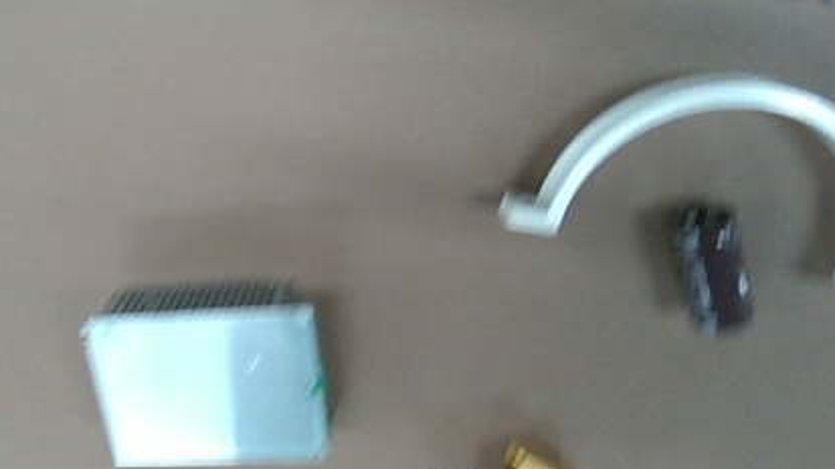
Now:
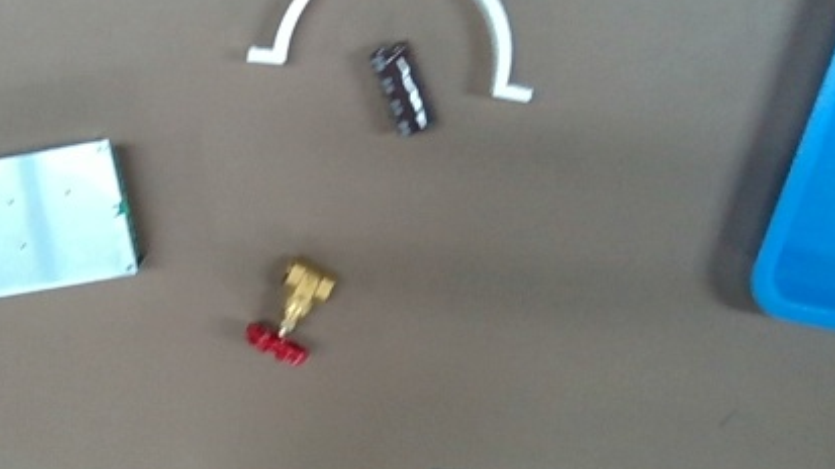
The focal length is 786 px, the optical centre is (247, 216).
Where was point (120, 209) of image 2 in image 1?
[314, 389]
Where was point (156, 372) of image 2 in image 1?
out of view
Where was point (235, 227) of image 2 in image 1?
[450, 398]
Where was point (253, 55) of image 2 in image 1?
[510, 212]
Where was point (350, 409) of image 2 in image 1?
out of view
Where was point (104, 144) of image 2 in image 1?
[303, 311]
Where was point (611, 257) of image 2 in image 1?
out of view
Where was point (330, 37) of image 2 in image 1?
[618, 187]
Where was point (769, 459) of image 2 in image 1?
out of view
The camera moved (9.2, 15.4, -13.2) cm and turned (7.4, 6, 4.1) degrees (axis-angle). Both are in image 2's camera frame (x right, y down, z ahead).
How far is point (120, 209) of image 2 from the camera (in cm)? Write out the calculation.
Same point in image 1: (314, 389)
Lens distortion: small
Corrected for the turn = (314, 389) rotated by (-7.4, -6, -4.1) degrees = (249, 496)
Parallax in y = 496 - 209 = 287 px
Pixels from centre = 496 - 216 = 280 px
Depth = (focal length · move down - pixels from centre · move ahead) / parallax = (786 · 15.4 - 280 · (-13.2)) / 287 = (12104.4 - (-3696)) / 287 = 15800.4 / 287 = 55.1 cm
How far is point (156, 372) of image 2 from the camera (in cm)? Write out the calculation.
Same point in image 1: out of view, so can't triangulate
Depth ≈ 62.9 cm
